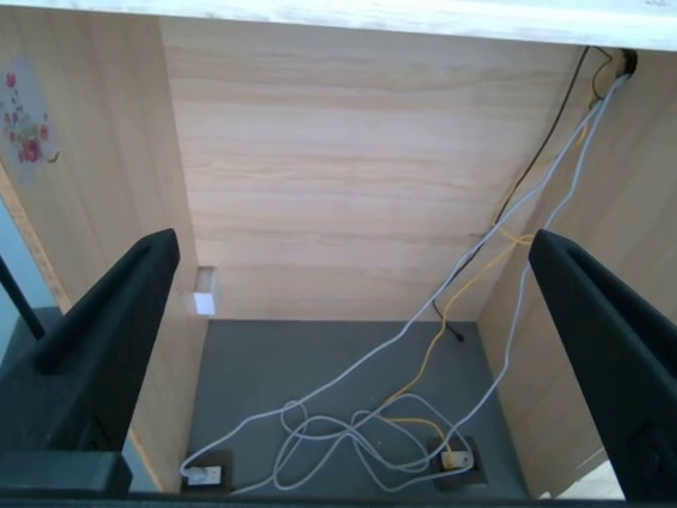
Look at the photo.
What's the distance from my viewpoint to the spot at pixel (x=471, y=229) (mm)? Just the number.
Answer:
1033
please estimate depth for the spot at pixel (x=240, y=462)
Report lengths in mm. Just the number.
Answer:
973
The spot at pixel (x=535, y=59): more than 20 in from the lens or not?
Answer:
Yes
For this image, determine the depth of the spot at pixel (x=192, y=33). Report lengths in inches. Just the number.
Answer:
27.8
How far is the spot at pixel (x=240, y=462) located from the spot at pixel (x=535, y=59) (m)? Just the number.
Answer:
0.922
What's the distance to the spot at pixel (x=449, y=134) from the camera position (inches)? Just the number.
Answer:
34.1
